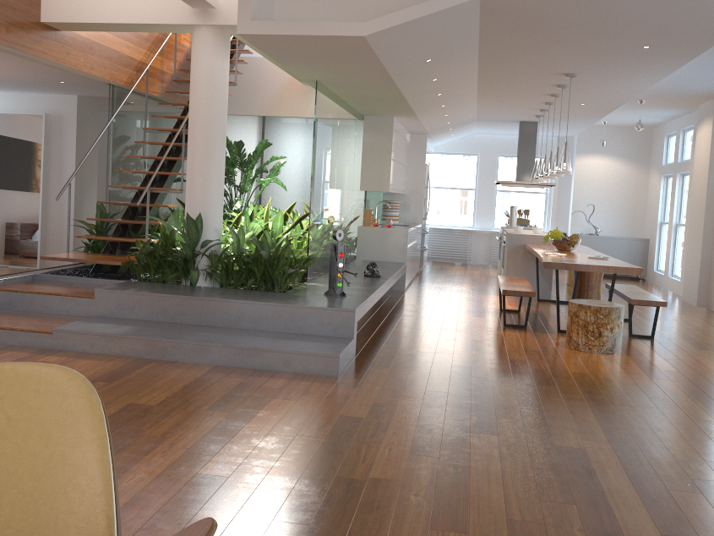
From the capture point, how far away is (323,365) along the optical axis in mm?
5047

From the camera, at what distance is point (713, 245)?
9.81 meters

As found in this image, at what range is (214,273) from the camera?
6372 millimetres

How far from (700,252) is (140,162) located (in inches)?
285

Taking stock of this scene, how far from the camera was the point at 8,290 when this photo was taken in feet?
19.7

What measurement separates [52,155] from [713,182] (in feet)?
28.6

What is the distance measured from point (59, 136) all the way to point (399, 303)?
5.14m

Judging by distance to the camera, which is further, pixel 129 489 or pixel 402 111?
pixel 402 111

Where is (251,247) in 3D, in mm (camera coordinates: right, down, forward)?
(-939, -185, 6638)

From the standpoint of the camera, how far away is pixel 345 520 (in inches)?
112

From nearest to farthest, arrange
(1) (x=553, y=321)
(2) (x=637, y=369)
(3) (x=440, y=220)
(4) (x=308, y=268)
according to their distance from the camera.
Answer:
(2) (x=637, y=369), (4) (x=308, y=268), (1) (x=553, y=321), (3) (x=440, y=220)

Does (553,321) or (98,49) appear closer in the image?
(98,49)

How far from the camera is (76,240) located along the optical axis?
1012cm

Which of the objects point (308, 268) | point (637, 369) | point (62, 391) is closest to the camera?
point (62, 391)

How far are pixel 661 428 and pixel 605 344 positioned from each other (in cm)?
211

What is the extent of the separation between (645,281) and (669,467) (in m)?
10.2

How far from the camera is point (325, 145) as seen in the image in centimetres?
748

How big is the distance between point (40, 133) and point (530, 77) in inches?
251

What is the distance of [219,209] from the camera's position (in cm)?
645

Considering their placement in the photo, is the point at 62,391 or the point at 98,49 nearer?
the point at 62,391

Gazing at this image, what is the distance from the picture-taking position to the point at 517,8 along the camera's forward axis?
4996 mm

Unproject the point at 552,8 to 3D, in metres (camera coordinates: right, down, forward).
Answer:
(1.29, -1.72, 4.95)

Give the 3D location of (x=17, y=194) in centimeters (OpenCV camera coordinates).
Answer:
(-458, -100, 997)
